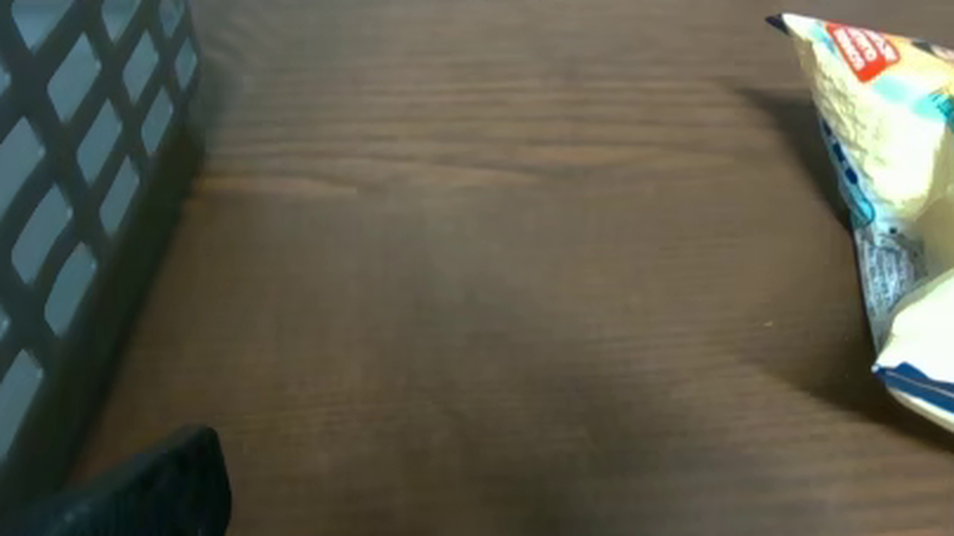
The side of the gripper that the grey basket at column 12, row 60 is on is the left.
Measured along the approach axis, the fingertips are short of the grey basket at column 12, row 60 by 102 millimeters.
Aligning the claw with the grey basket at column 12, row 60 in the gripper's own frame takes 134 millimeters left and 23 millimeters up.
